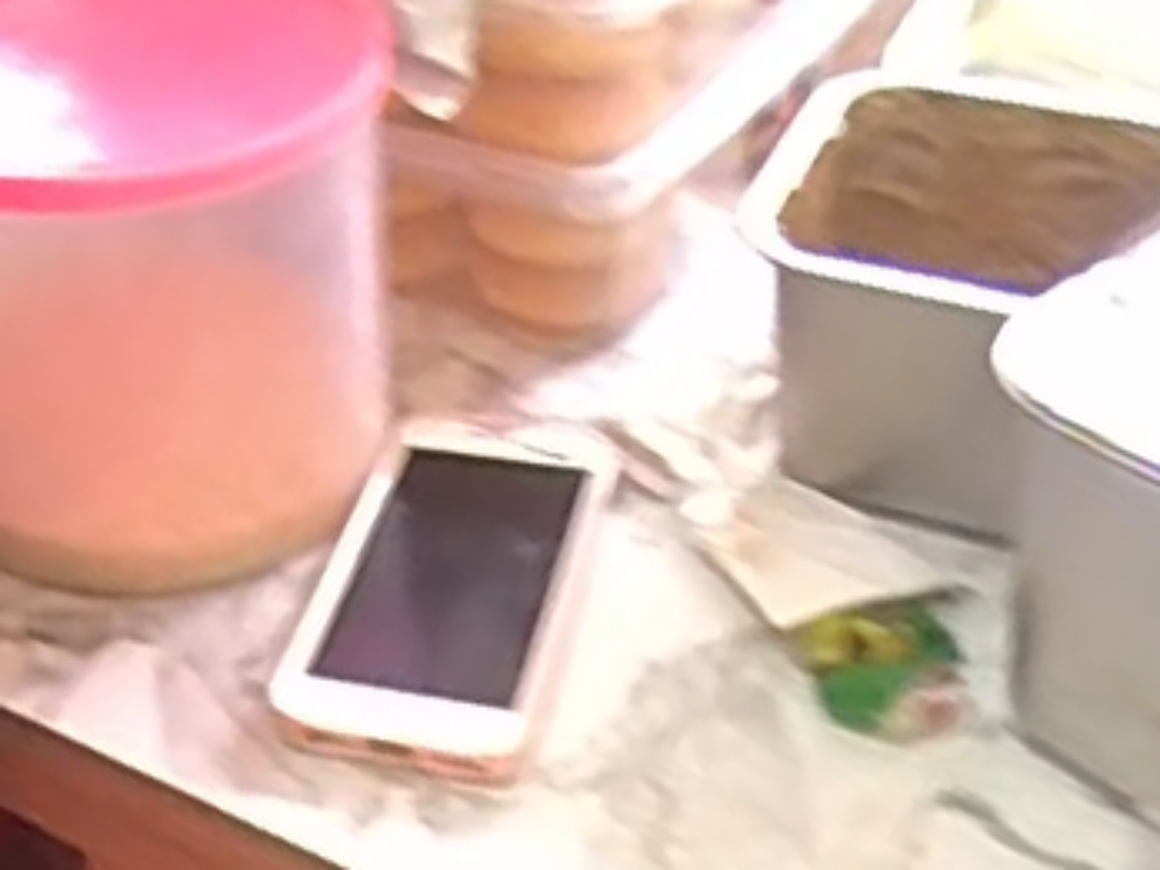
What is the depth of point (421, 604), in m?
0.53
